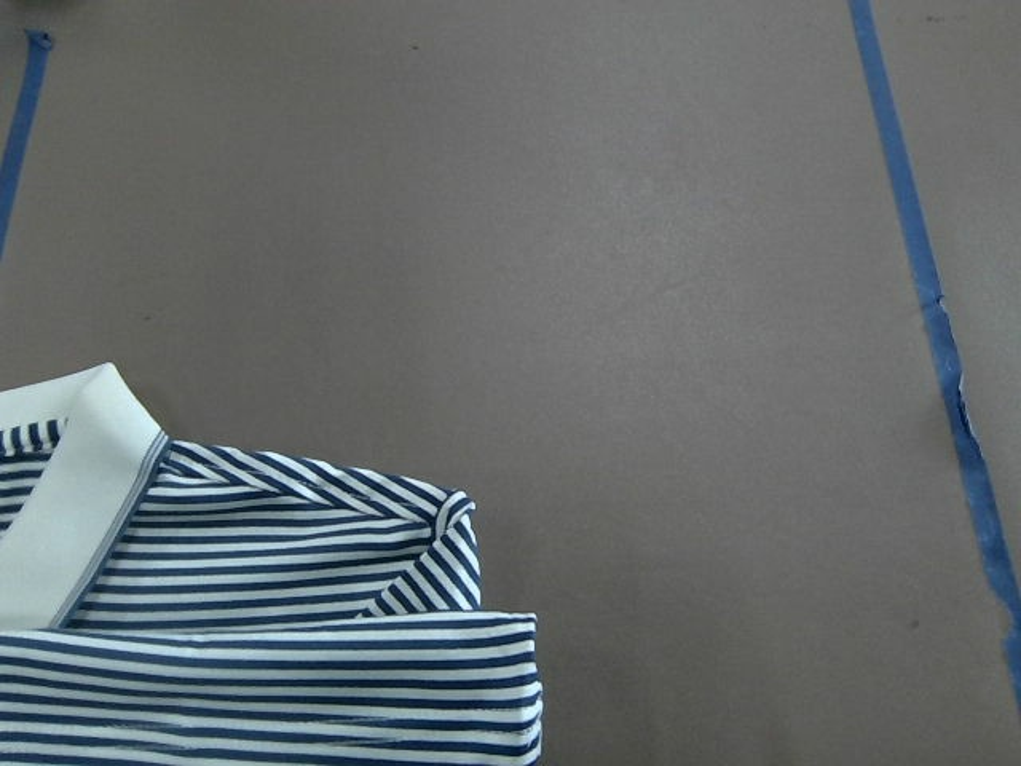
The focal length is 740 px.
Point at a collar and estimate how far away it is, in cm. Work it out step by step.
Position in the image: (58, 541)
Edge pixels: (83, 371), (83, 592)
Span in pixels = 592 - 371 = 221 px
Real span ≈ 8.6 cm
Distance from the camera = focal length × real span / span in pixels = 740 × 8.6 / 221 = 28.8 cm
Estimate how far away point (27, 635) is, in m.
0.251
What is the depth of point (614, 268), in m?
0.313
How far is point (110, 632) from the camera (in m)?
0.260
